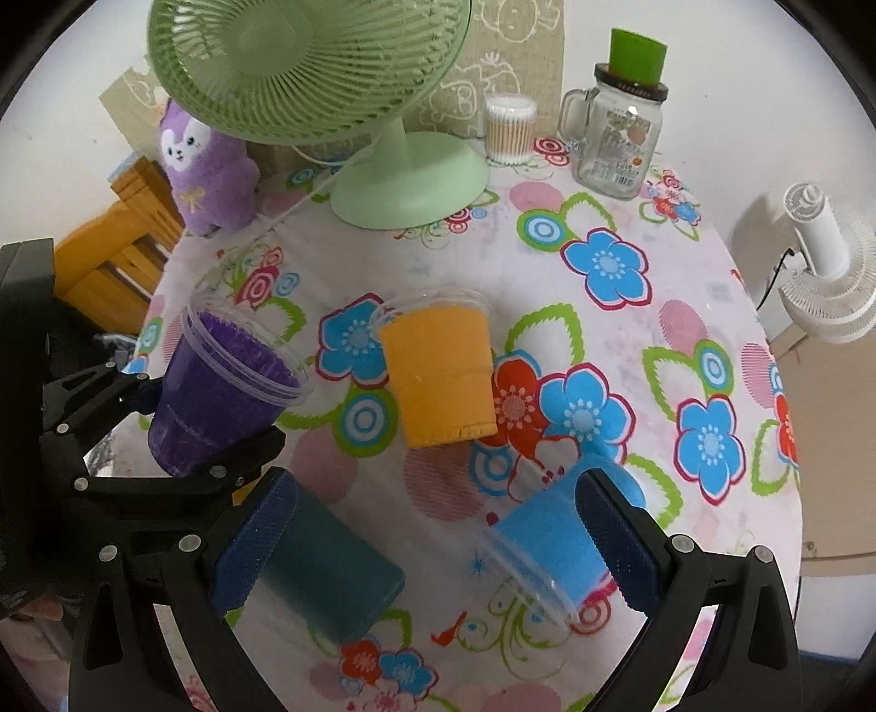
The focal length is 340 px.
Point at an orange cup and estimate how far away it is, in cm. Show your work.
Location: (438, 378)
Opposite edges: (428, 306), (458, 442)
Apparent size = sqrt((458 - 428)^2 + (442 - 306)^2) = 139 px
True size: about 7.3 cm
Depth = focal length * true size / apparent size = 340 * 7.3 / 139 = 17.9 cm
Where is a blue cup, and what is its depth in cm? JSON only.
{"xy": [548, 548], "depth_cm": 12.9}
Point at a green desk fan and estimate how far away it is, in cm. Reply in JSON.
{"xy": [384, 137], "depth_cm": 26.4}
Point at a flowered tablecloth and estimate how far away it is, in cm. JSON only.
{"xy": [657, 329], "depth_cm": 23.0}
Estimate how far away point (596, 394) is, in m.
0.22
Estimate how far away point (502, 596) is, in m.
0.18
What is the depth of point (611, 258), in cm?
26.1
